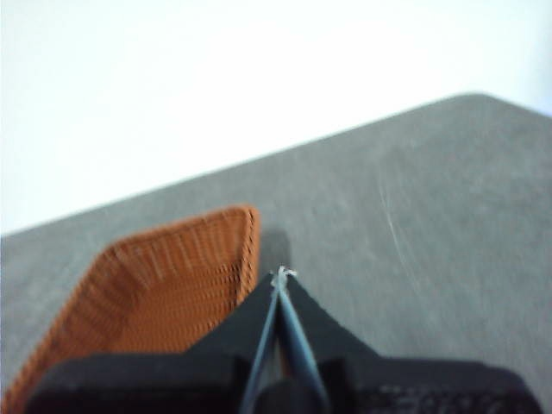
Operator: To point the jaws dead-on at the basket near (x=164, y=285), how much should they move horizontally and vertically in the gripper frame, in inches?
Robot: Left: 5.4 in; down: 7.1 in
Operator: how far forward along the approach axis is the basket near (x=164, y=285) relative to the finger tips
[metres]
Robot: 0.277 m
